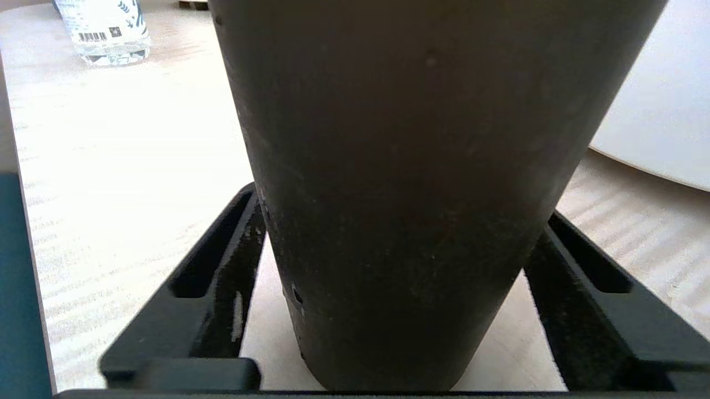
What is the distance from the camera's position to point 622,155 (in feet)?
0.69

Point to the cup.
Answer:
(411,165)

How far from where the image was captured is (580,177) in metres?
0.22
